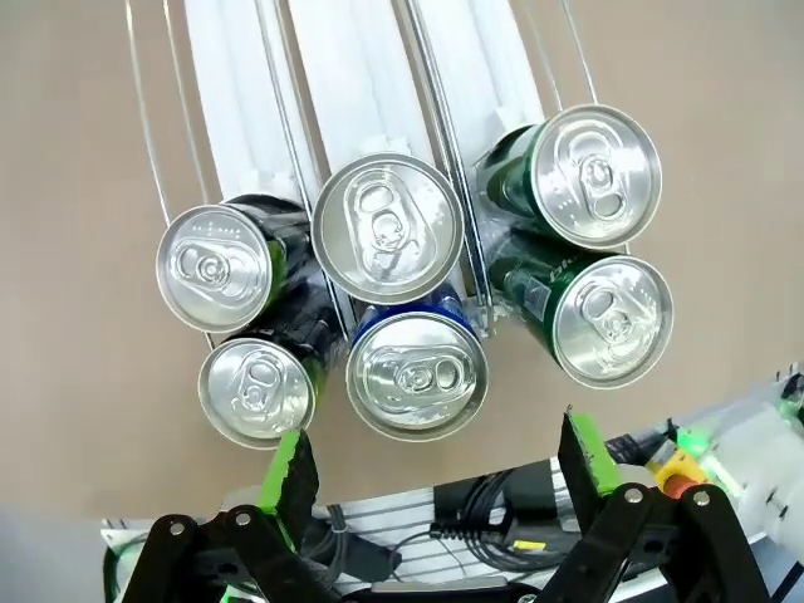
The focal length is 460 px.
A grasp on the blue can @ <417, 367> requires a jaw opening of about five centimetres.
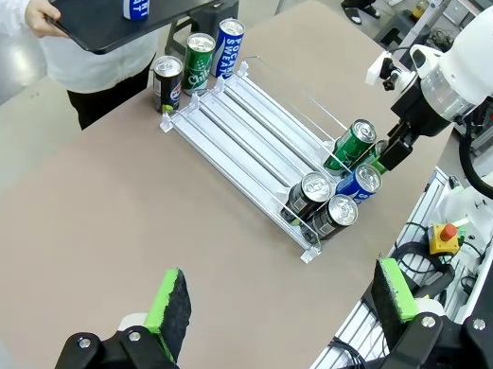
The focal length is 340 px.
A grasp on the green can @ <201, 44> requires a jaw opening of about five centimetres.
